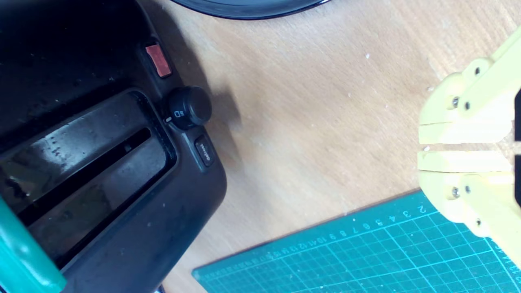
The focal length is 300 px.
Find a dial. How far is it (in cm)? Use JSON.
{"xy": [187, 108], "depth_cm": 24.3}
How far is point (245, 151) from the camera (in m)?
0.327
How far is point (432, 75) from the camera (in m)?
0.218
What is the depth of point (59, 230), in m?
0.165
